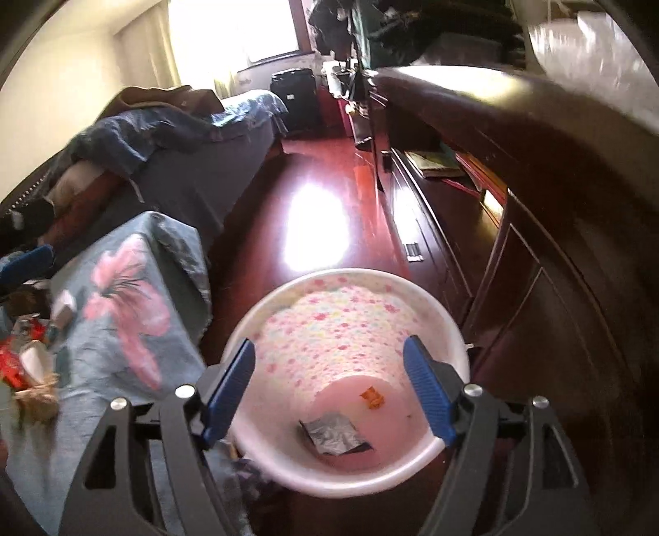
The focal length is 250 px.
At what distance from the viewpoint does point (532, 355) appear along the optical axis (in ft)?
0.504

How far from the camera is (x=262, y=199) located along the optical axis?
141.5 cm

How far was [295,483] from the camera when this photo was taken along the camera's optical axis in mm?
135

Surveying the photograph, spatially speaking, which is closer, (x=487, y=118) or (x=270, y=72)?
(x=487, y=118)

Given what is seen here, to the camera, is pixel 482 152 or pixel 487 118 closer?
pixel 487 118

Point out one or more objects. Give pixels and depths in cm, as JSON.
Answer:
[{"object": "bin", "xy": [264, 318], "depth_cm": 26.2}]

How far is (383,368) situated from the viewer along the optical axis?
39.7 cm

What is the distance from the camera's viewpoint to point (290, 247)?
41.66 inches

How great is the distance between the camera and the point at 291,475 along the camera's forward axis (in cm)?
14.0

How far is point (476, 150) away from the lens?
210 millimetres

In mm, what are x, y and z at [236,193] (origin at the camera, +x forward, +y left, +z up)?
(1082, 440, 371)

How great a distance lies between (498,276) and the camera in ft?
0.698

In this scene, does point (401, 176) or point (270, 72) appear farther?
point (270, 72)

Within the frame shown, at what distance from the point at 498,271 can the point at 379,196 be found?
3.645 ft

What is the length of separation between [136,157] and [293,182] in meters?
1.166

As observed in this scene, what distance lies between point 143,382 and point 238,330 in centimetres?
12.2

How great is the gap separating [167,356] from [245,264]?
2.611ft

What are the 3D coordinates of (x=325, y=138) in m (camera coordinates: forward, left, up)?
(2.134, 0.045, 1.261)
